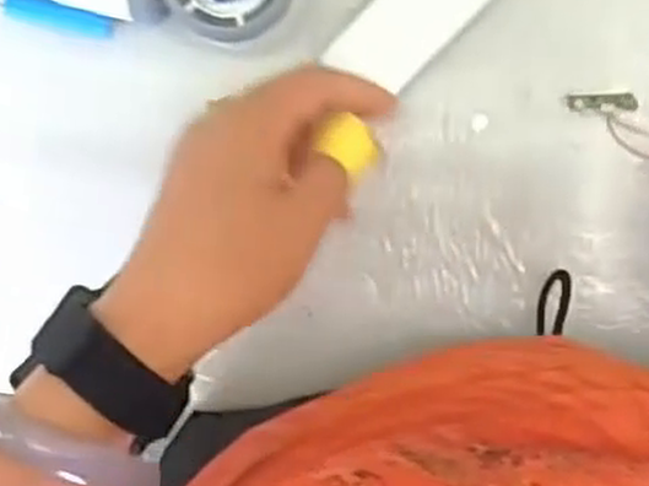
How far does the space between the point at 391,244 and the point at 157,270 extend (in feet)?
0.506

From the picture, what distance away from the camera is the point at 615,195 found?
1.508 feet

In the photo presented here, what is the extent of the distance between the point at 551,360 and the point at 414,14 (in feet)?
0.577

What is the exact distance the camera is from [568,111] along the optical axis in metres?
0.456

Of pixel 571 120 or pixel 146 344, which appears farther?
pixel 571 120

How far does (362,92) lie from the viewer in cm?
38.1

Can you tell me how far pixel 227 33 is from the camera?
421mm

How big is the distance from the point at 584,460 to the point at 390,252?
238 millimetres

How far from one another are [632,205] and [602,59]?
0.231ft

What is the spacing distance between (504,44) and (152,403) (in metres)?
0.233

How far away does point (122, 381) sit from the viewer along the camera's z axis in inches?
14.01

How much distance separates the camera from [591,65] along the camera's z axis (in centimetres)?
45.5

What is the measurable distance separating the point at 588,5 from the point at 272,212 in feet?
0.649

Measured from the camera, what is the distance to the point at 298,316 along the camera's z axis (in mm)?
469

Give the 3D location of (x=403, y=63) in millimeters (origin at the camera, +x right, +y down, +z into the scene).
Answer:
(37, -84, 457)

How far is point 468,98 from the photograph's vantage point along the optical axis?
1.509 feet

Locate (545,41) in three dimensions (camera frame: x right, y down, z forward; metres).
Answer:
(0.104, -0.094, 0.453)

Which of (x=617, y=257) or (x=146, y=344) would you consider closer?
(x=146, y=344)

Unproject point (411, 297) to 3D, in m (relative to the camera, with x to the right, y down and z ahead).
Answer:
(0.042, 0.027, 0.468)

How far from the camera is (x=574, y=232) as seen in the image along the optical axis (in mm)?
460
